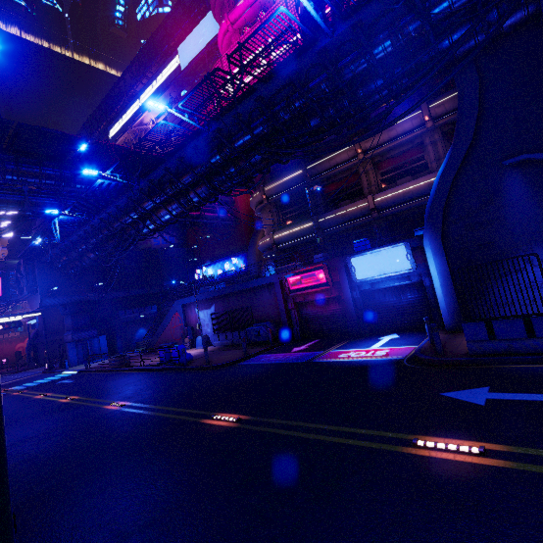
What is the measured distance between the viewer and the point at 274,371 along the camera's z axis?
14.3m

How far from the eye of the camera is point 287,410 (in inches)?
368

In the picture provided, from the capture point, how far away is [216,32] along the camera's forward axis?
4201 centimetres

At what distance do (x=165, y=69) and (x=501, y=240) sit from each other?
5614cm

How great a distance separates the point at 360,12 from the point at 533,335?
474 inches

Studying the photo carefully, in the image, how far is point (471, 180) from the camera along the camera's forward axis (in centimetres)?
1297

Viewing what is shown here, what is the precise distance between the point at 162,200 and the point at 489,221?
1942 centimetres

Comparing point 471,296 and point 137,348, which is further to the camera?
point 137,348

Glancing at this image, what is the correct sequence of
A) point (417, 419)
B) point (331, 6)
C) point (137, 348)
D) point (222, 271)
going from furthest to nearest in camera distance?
point (222, 271) → point (137, 348) → point (331, 6) → point (417, 419)

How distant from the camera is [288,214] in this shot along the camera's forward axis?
29567 mm

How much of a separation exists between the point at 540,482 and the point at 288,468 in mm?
4025

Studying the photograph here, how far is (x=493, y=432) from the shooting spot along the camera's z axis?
5.83m

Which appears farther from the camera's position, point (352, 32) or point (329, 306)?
point (329, 306)

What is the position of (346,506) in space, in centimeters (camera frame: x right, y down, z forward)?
(115, 354, 488)

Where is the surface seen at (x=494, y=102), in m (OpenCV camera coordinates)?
(9.21, -6.97, 12.21)

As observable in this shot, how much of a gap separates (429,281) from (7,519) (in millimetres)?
17454

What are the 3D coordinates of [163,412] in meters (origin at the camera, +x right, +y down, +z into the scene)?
(-3.94, 5.14, 11.97)

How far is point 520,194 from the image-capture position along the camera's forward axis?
11923 mm

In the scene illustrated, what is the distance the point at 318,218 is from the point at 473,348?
17.7m

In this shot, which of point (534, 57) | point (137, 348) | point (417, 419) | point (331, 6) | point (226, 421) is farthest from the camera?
point (137, 348)

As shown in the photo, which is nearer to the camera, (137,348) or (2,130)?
(2,130)

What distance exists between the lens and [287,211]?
29.6 meters

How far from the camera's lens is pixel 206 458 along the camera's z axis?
752 centimetres
